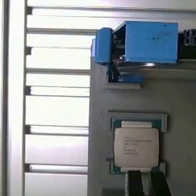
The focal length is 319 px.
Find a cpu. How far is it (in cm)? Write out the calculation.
Location: (139, 146)
Edges: (114, 146), (159, 146)
Span in the image = 159 - 114 = 45 px
Actual span ≈ 4.2 cm
Distance from the camera = focal length * actual span / span in the image = 319 * 4.2 / 45 = 29.8 cm
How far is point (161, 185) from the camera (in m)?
0.133
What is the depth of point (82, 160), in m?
0.321
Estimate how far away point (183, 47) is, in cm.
16.1
